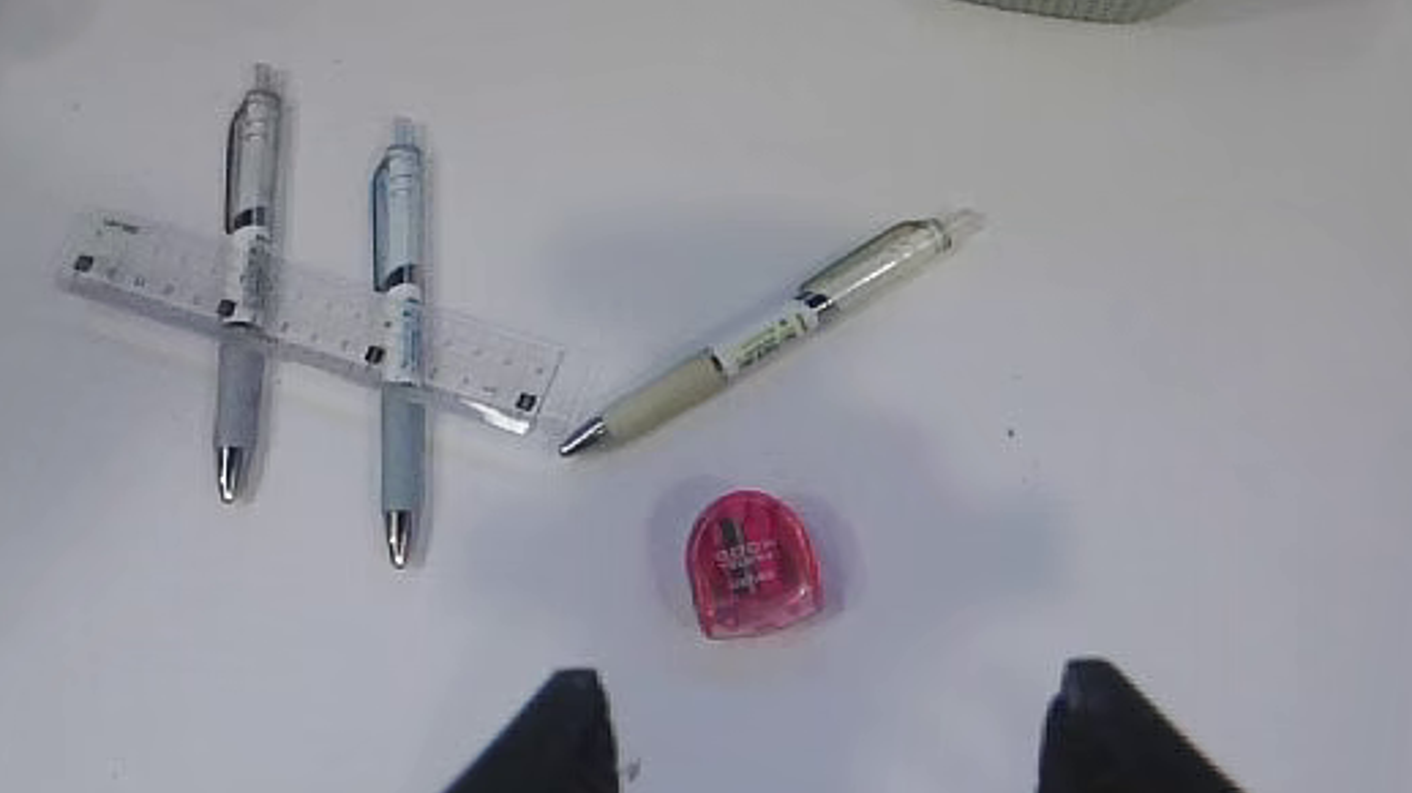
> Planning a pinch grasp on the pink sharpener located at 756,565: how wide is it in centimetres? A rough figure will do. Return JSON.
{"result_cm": 4}
